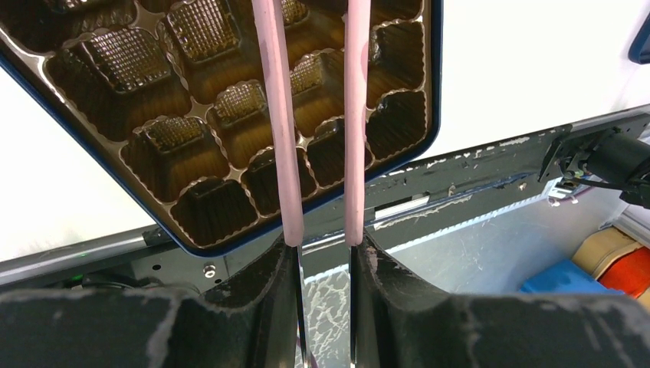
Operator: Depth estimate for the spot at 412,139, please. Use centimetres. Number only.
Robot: 23.6
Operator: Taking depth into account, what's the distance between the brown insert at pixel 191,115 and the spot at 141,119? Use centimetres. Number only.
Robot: 2.8
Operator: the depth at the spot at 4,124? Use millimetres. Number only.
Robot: 170
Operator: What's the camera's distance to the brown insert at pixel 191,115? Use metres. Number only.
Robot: 0.157
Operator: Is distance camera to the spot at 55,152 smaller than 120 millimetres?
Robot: nope
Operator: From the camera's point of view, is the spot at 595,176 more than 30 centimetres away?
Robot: yep
